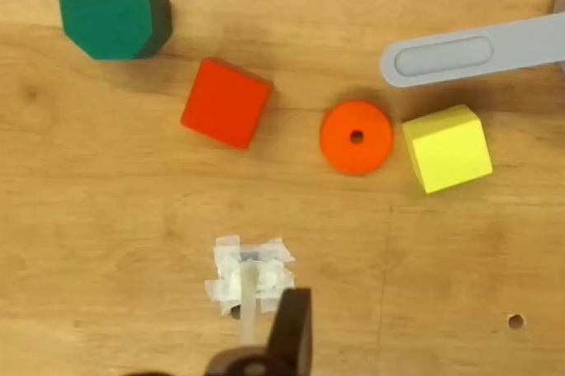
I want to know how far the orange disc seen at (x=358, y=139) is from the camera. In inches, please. 12.1
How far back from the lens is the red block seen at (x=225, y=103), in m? 0.274
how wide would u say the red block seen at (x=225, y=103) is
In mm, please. 33
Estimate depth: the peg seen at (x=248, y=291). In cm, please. 32.9
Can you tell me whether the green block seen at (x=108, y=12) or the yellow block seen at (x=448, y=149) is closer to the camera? green block
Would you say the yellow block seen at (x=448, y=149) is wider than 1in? yes
